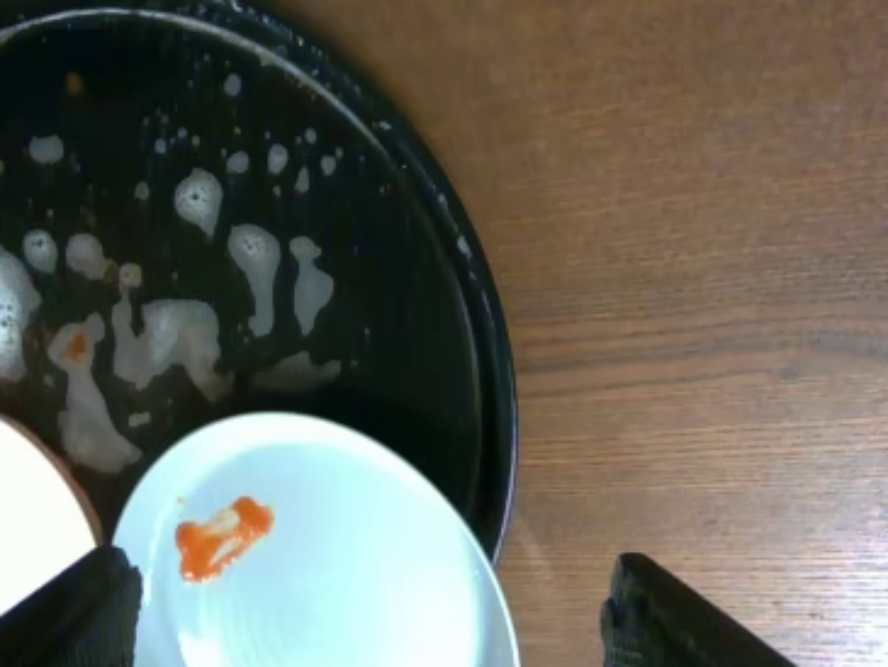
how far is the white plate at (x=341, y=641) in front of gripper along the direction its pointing Around 6.8 inches
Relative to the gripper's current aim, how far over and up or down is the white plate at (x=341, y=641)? Left by 0.4 inches, down by 7.8 inches
